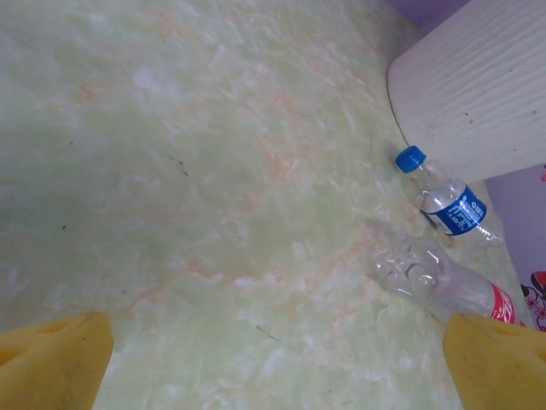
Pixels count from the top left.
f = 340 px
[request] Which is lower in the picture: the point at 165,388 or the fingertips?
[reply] the point at 165,388
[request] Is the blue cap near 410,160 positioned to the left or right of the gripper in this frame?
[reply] right
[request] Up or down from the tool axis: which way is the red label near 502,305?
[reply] down
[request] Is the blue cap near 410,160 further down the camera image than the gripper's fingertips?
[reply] no
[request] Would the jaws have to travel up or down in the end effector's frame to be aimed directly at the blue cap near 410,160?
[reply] down
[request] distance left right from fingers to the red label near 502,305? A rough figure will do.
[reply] 0.23 m right
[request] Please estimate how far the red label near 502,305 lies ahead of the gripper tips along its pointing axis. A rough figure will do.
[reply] approx. 0.18 m
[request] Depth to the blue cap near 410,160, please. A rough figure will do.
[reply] approx. 0.38 m
